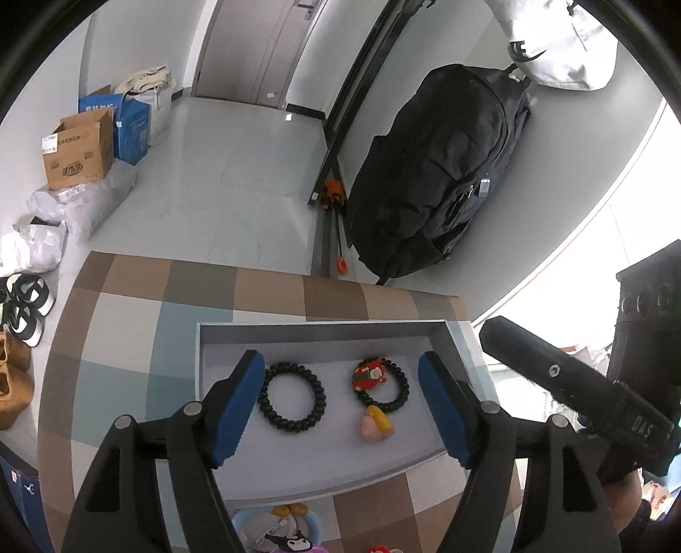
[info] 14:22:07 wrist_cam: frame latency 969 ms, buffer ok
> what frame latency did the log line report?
969 ms
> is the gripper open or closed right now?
the gripper is open, with its two fingers spread apart.
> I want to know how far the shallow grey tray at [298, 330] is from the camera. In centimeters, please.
15.3 cm
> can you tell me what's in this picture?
a black gripper with blue pads reaches over a grey tray holding two dark beaded bracelets on a checkered surface, with bags, boxes and shoes around the room behind it.
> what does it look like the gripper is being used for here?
it seems to be picking up or placing beaded bracelets in a shallow tray.
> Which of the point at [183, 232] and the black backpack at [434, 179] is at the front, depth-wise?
The black backpack at [434, 179]
